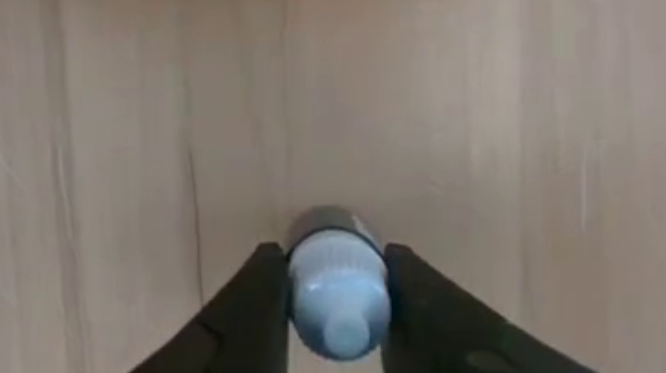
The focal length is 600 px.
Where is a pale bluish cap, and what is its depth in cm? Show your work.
Location: (337, 293)
Edge pixels: (292, 298), (389, 294)
Apparent size = √((389 - 292)² + (298 - 294)²) = 97 px
True size ≈ 1.4 cm
Depth = focal length × true size / apparent size = 600 × 1.4 / 97 = 8.7 cm
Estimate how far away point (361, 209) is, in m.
0.12
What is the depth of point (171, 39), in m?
0.12
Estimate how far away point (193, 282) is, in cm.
12.6
